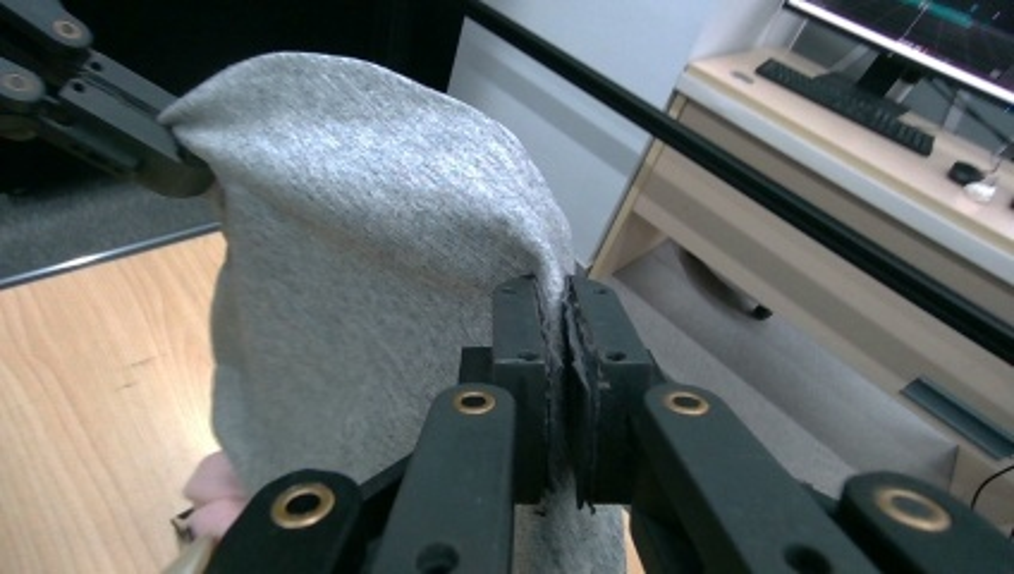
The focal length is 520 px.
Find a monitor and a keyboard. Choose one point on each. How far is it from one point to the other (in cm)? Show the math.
Monitor: pixel (945, 39), depth ~ 119.3 cm
Keyboard: pixel (874, 113), depth ~ 123.3 cm
Gap across the image ~ 20.7 cm
Depth gap = 123.3 - 119.3 = 4.0 cm
Distance = sqrt(gap across the image**2 + depth gap**2) = sqrt(20.7**2 + 4.0**2) = 21.1 cm
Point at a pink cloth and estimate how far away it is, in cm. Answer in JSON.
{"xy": [214, 489], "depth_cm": 26.1}
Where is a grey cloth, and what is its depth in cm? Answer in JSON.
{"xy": [381, 197], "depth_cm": 11.6}
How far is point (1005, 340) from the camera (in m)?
0.738
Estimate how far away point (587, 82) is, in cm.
106.6
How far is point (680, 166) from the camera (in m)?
1.339
